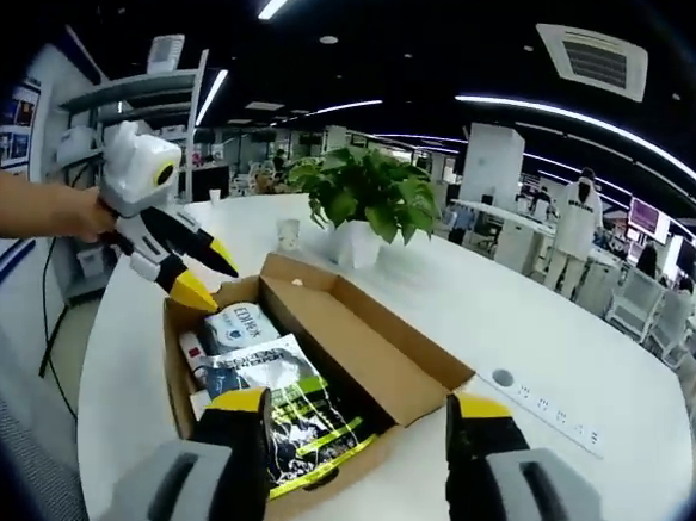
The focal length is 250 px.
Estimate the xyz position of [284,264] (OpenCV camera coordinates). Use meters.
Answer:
(-0.100, 0.005, 0.389)

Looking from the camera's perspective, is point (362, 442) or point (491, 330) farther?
point (491, 330)

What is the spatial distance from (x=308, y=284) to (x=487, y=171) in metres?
5.326

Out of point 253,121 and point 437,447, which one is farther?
point 253,121

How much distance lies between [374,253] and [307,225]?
40.1cm

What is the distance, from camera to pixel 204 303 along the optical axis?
0.181 metres

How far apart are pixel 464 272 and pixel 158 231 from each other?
0.750 metres

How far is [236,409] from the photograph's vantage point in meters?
0.078

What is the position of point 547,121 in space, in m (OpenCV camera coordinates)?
(3.681, -2.731, 3.062)

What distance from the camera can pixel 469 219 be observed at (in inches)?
144.05

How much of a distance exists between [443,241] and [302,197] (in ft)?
3.211

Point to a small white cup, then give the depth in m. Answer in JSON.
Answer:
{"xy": [288, 231], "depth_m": 0.686}

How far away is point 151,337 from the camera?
305mm

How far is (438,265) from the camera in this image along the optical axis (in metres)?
0.730

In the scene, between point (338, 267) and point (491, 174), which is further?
point (491, 174)

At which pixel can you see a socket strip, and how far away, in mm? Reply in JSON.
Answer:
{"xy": [549, 411], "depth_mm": 233}

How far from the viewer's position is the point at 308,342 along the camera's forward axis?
0.260 m

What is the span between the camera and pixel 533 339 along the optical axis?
0.407 metres

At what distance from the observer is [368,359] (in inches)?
10.49
